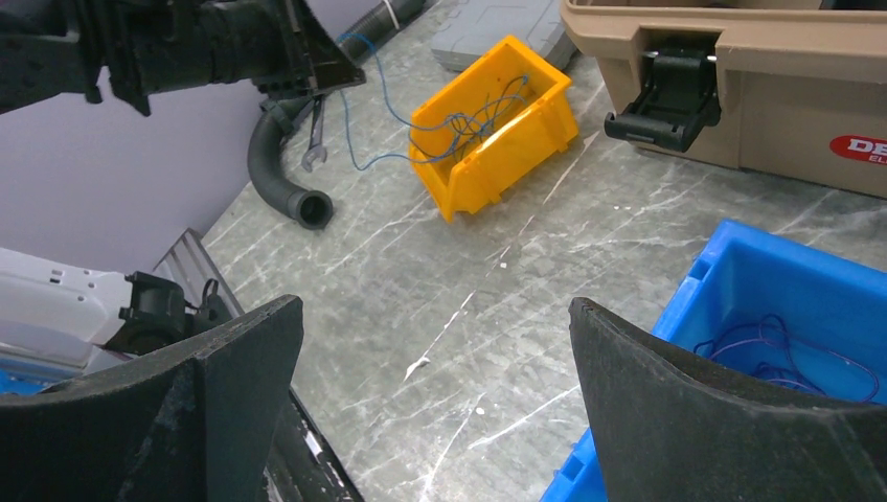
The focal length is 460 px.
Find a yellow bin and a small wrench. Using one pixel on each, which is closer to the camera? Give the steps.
Yellow bin: at (467, 178), depth ~ 45.4 cm
Small wrench: at (315, 154), depth ~ 71.2 cm
Depths: 45.4 < 71.2
Closer to the camera: yellow bin
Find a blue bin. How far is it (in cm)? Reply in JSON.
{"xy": [758, 276], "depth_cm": 27.5}
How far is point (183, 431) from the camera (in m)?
0.083
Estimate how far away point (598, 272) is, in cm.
41.1
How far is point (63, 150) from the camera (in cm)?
63.7
